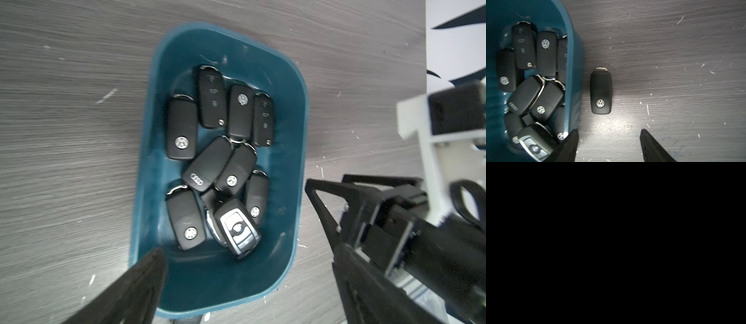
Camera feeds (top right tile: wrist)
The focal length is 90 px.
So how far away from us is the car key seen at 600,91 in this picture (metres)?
0.139 metres
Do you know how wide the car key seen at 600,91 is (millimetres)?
34 millimetres
